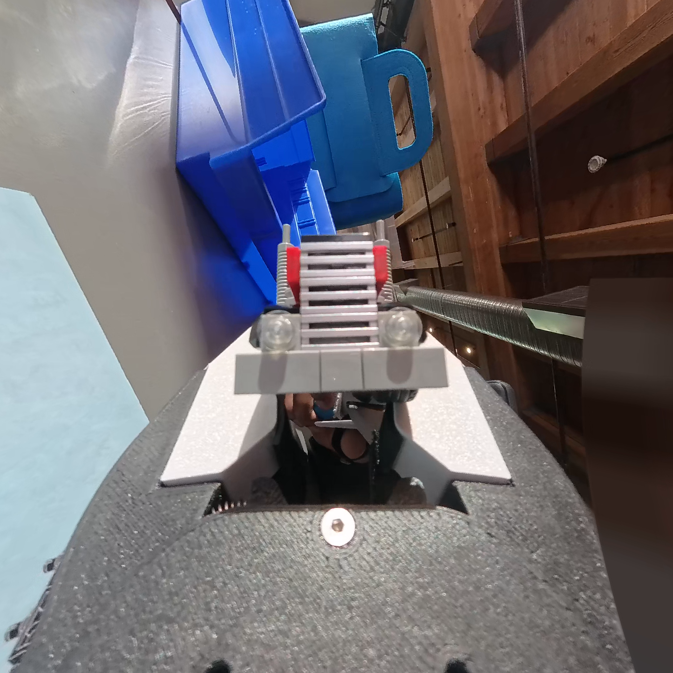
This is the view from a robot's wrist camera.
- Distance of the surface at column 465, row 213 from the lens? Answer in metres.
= 3.655
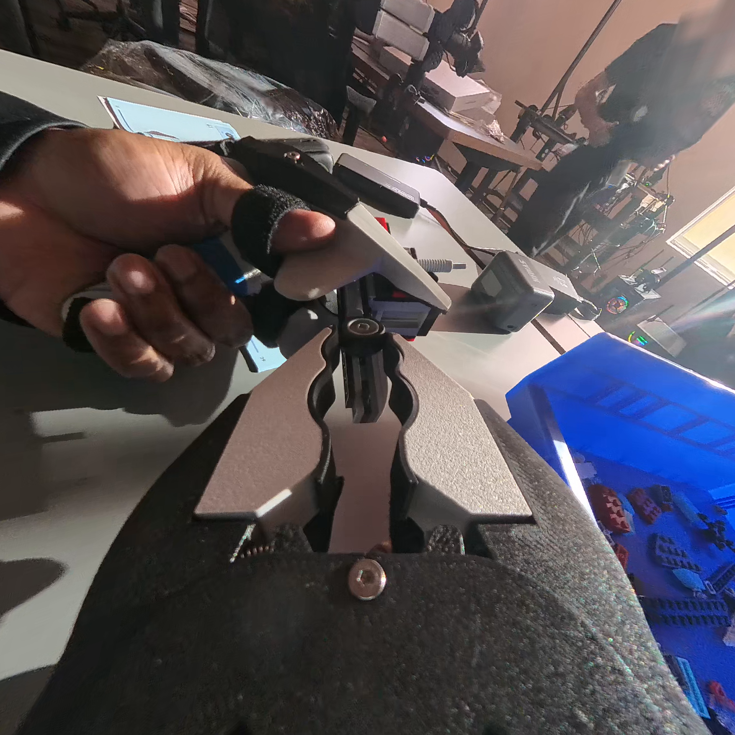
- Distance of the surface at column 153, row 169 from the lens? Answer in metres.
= 0.122
